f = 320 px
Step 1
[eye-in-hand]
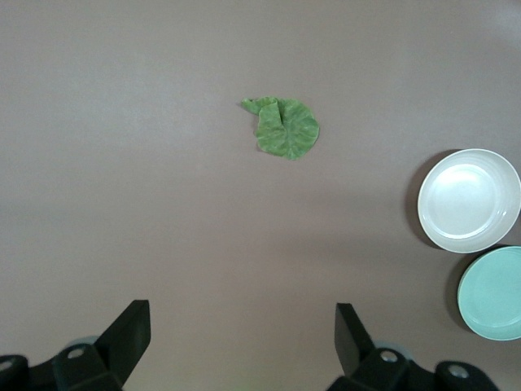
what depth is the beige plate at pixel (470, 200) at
0.60 m
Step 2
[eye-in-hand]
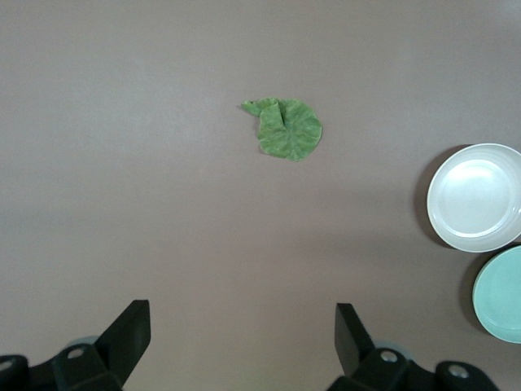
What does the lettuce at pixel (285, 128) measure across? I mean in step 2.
0.11 m
